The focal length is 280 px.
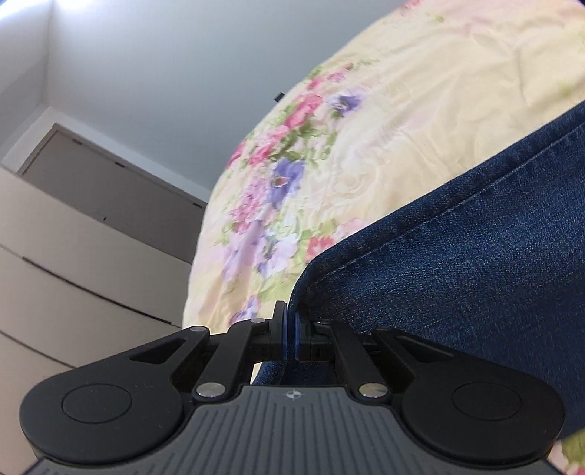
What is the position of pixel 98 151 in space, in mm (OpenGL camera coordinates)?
(-1780, 806, -2006)

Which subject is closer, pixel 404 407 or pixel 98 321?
pixel 404 407

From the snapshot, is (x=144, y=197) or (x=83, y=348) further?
(x=144, y=197)

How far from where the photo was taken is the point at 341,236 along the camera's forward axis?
29.9 cm

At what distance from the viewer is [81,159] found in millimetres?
1852

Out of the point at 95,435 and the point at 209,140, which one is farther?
the point at 209,140

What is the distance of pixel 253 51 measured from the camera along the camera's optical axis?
1489 mm

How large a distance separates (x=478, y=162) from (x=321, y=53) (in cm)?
165.5

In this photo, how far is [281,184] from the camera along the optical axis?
0.48 meters

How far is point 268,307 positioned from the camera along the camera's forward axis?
35.9cm

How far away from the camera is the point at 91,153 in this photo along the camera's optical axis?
1946 millimetres

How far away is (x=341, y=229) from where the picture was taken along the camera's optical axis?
30.4 cm

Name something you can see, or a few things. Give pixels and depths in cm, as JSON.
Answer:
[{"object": "brown door", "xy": [106, 182], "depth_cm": 196.9}, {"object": "pale yellow floral bedspread", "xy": [403, 108], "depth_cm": 31.5}]

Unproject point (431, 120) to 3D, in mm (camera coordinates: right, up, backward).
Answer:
(159, 134, -268)

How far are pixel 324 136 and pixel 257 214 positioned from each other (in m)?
0.18

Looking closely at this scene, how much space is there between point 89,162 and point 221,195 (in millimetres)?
2085

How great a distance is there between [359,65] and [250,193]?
13.86 inches

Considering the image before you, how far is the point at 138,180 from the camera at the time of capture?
2216 mm
